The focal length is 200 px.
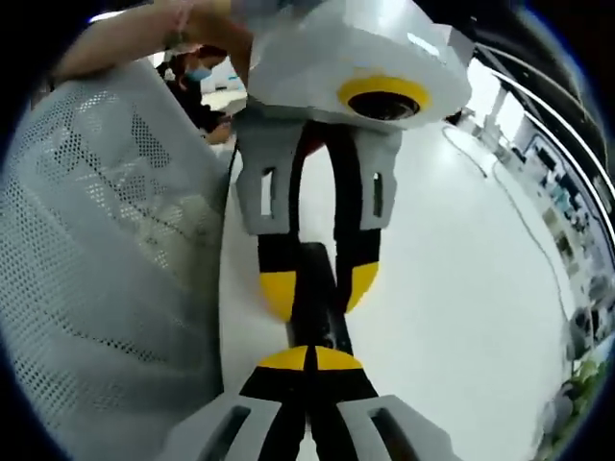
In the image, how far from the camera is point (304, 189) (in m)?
0.229

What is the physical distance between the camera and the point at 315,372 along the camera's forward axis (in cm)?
8.0

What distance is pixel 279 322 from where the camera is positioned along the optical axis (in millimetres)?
145

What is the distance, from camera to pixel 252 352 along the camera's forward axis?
12.9 centimetres

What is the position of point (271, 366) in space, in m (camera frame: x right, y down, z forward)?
(-0.016, 0.054, 0.080)

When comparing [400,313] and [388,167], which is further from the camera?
[400,313]

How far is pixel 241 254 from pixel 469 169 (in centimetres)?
56.8

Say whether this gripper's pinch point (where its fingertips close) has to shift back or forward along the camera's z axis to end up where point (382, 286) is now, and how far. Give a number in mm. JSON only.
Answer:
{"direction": "forward", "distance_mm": 45}

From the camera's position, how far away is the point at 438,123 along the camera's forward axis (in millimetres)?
608

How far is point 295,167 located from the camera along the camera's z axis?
9.8 cm

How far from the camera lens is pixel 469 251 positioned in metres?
0.214

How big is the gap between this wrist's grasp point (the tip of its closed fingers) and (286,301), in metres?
0.032

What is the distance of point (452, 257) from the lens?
0.202m

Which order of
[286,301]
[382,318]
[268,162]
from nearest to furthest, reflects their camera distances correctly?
[268,162] < [286,301] < [382,318]

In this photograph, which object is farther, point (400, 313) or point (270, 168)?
point (400, 313)

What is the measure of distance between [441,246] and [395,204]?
80 millimetres

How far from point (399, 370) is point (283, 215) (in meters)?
0.148

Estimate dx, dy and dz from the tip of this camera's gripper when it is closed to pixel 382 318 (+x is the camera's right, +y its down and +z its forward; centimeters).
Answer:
(5.2, 0.5, 2.8)

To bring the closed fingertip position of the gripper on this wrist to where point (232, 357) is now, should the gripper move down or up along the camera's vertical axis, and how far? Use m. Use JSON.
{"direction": "down", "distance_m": 0.025}

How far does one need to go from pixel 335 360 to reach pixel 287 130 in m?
0.112

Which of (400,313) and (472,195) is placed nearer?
(400,313)

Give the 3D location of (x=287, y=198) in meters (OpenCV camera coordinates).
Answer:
(-0.010, -0.024, 0.100)

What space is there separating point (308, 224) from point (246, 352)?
0.131 metres

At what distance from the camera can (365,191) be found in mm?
108

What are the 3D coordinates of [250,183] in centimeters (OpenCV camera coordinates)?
(-2.8, -3.1, 9.3)

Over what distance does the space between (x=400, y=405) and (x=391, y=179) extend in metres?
0.113

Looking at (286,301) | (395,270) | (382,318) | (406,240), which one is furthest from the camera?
(406,240)
